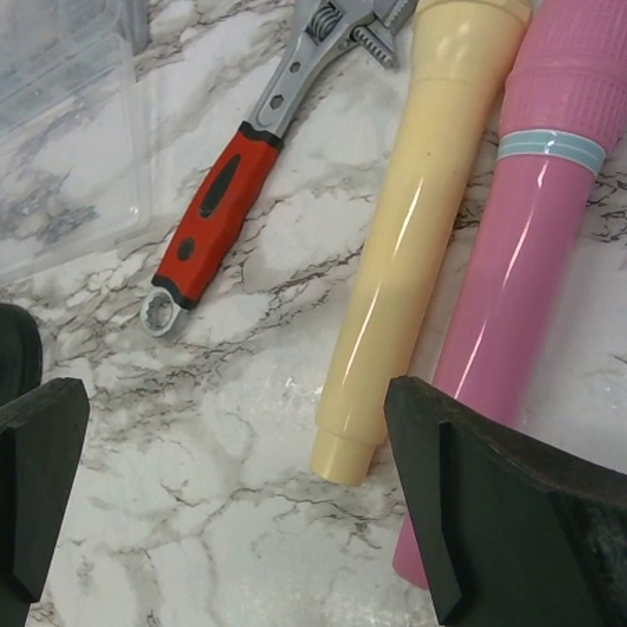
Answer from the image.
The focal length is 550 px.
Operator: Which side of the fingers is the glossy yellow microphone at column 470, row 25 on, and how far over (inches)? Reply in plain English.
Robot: For the fingers to line up with the glossy yellow microphone at column 470, row 25, the hand should shift 3.6 inches right.
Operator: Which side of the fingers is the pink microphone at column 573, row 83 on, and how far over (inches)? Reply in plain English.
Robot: For the fingers to line up with the pink microphone at column 573, row 83, the hand should shift 4.6 inches right.
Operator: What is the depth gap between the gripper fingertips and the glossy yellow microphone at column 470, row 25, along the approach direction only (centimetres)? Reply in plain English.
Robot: Moving straight along its axis, the tool tip reaches the level of the glossy yellow microphone at column 470, row 25 after 14.4 centimetres.
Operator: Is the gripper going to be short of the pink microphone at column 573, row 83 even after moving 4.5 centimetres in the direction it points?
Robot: yep
